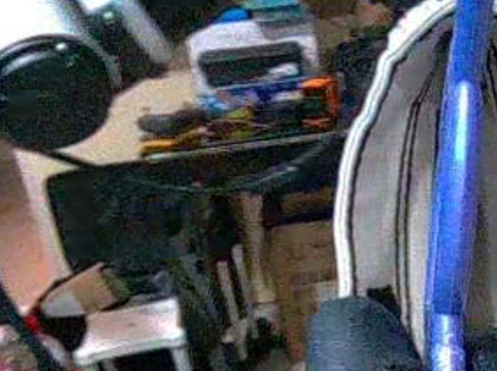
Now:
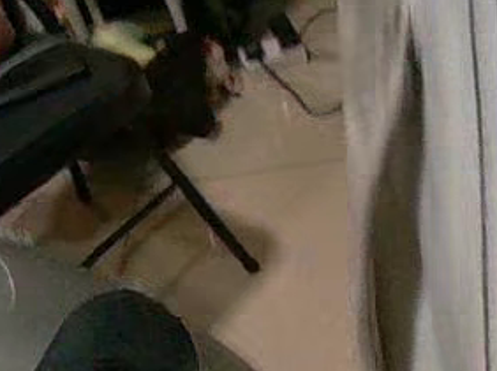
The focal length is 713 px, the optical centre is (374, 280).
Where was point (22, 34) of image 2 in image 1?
out of view
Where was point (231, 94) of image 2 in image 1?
out of view
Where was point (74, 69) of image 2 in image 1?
out of view
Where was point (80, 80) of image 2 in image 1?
out of view
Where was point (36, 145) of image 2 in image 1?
out of view
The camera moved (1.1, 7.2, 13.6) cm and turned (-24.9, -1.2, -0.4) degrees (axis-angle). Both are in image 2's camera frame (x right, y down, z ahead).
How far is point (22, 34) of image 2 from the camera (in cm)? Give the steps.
Same point in image 1: out of view, so can't triangulate
Estimated depth ≈ 91.5 cm
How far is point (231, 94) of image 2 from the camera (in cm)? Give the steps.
Same point in image 1: out of view, so can't triangulate
Estimated depth ≈ 142.3 cm
